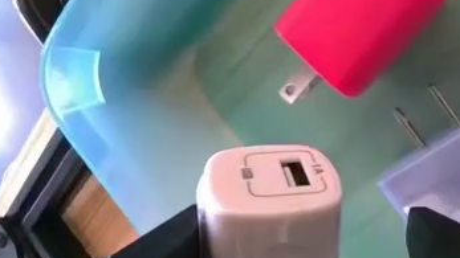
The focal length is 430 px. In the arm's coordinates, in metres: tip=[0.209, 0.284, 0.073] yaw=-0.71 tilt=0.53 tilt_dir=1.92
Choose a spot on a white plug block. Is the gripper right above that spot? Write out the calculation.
White plug block: at (269, 234)
Spot straight below the gripper: (308, 233)
Offset right in the picture ~ 0.003 m
Offset up in the picture ~ 0.006 m
Picture right, in the arm's axes = (cos(yaw), sin(yaw)) = (cos(-0.71), sin(-0.71)) = (0.758, -0.652)
Picture up, in the arm's axes = (-sin(yaw), cos(yaw)) = (0.652, 0.758)
Move = offset right * picture right + offset up * picture up = 0.003 * (0.758, -0.652) + 0.006 * (0.652, 0.758) = (0.006, 0.003) m
New position = tip + move = (0.209, 0.284) + (0.006, 0.003) = (0.215, 0.287) m
Distance to move = sqrt(0.006**2 + 0.003**2) = 0.007 m
Lined up (within 0.02 m)? 0.007 < 0.02, so yes
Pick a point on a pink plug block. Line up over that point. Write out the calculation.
Pink plug block: at (363, 7)
Spot straight below the gripper: (308, 233)
Offset right in the picture ~ 0.007 m
Offset up in the picture ~ 0.060 m
Picture right, in the arm's axes = (cos(yaw), sin(yaw)) = (cos(-0.71), sin(-0.71)) = (0.758, -0.652)
Picture up, in the arm's axes = (-sin(yaw), cos(yaw)) = (0.652, 0.758)
Move = offset right * picture right + offset up * picture up = 0.007 * (0.758, -0.652) + 0.060 * (0.652, 0.758) = (0.044, 0.041) m
New position = tip + move = (0.209, 0.284) + (0.044, 0.041) = (0.253, 0.325) m
Distance to move = sqrt(0.044**2 + 0.041**2) = 0.060 m
Lined up before moving (within 0.02 m)? 0.060 >= 0.02, so no
